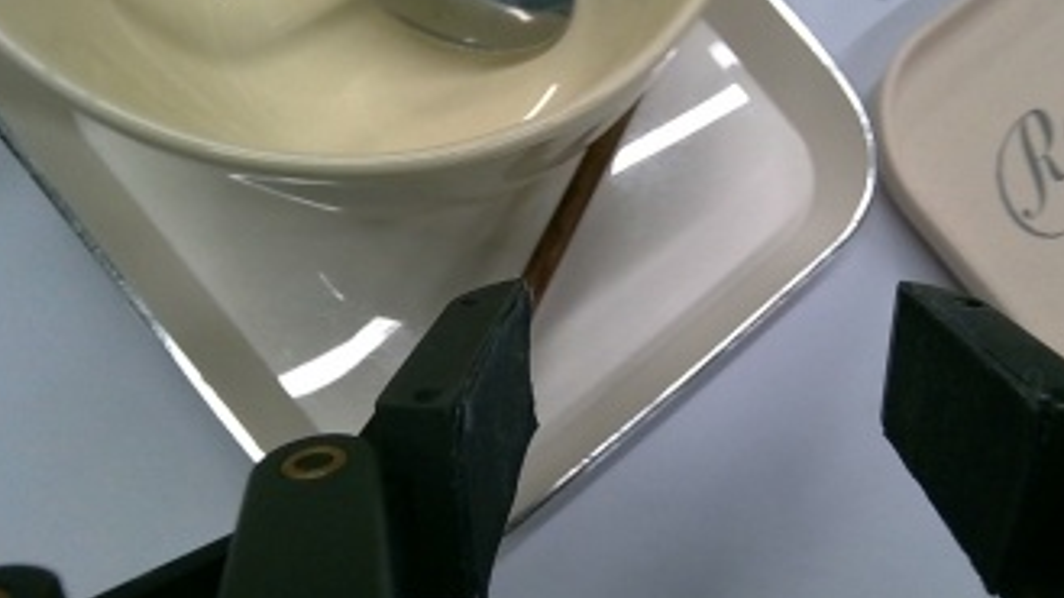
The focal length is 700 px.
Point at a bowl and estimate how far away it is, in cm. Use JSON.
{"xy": [208, 40], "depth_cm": 14.4}
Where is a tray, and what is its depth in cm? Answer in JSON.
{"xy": [289, 286], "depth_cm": 15.2}
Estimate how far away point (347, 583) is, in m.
0.055
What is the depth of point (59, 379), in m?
0.143
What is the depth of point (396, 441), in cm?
7.2
